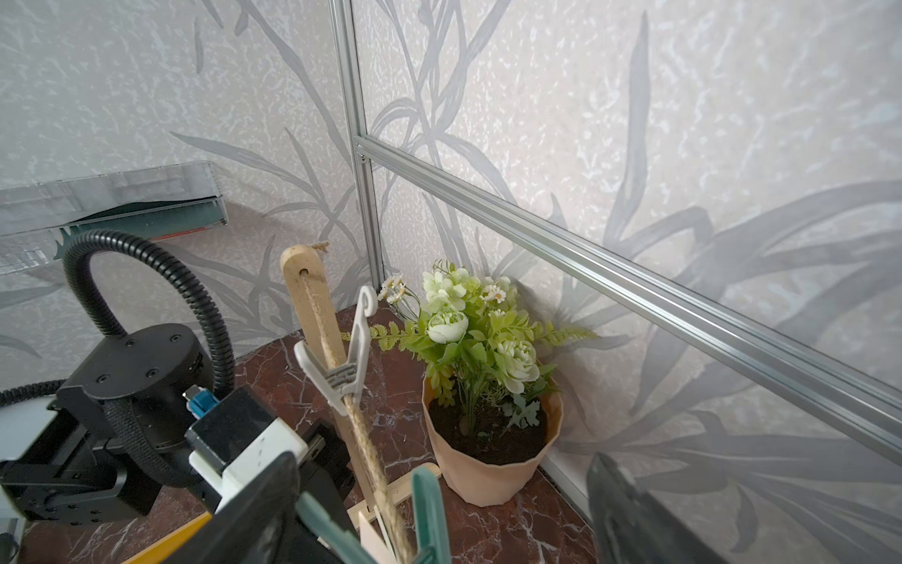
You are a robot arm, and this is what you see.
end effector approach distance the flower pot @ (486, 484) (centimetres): 20.8
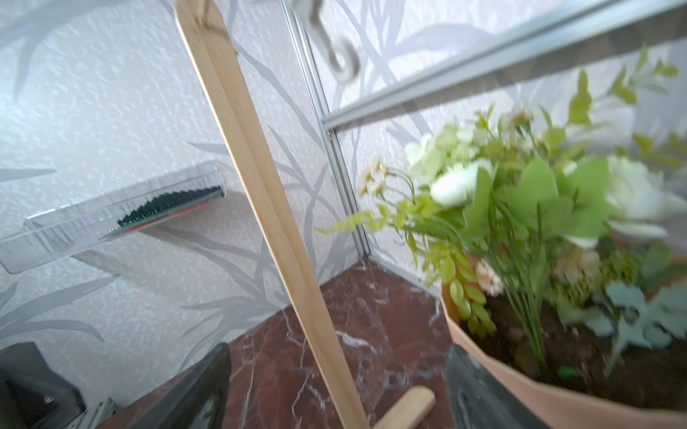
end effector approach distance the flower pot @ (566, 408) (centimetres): 2.5
